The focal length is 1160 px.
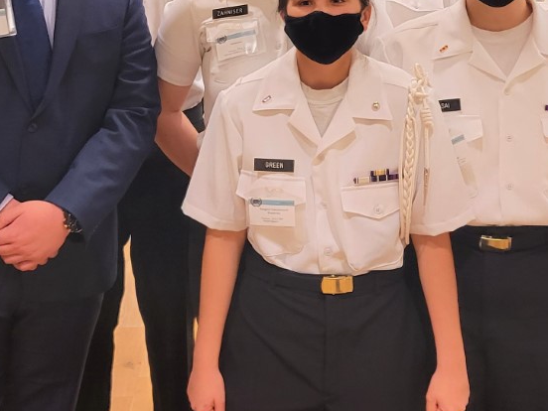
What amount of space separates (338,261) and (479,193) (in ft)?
1.13

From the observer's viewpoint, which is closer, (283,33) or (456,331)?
(456,331)

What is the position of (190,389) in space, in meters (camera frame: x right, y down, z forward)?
(-0.17, 0.38, 2.43)

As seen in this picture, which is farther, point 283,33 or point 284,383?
point 283,33

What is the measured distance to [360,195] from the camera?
90.2 inches

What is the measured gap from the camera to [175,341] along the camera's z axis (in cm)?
339

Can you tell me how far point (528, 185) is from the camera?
240cm

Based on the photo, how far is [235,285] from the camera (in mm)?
2408

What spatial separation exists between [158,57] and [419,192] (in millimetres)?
845

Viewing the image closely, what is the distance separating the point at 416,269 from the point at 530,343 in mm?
266

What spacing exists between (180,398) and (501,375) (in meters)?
1.28

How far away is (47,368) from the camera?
254 cm

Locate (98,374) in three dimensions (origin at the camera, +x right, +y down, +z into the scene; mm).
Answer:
(-509, 491, 3375)

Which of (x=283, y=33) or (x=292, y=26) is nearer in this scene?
(x=292, y=26)

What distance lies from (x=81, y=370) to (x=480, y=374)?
90 cm

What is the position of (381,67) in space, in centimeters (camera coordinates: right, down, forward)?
(22, -28, 238)

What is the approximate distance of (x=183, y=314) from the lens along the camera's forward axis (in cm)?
337

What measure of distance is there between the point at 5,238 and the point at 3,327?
0.24 metres

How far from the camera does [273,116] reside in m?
2.33

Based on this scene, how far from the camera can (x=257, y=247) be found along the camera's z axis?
7.65 ft

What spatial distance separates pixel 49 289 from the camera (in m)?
2.48
